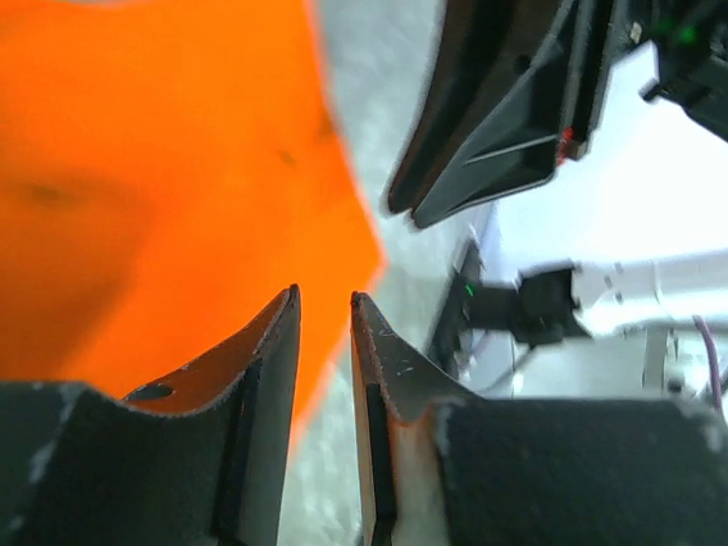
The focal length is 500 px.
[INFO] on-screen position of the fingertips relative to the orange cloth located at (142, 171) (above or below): below
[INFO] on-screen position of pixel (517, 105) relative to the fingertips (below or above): above
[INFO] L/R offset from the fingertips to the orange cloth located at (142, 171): 6.8 cm to the left
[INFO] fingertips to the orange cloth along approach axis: 5.3 cm
